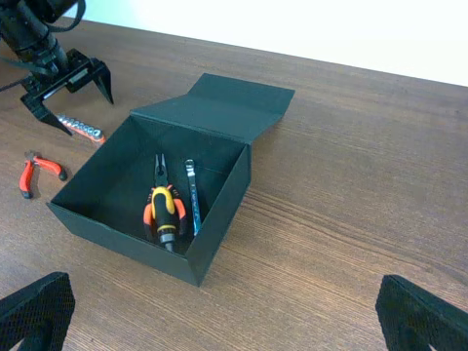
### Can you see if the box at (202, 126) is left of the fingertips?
yes

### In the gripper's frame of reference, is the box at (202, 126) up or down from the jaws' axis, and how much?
down 0.06 m

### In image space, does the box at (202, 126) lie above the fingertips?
yes

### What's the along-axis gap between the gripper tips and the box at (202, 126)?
about 0.37 m

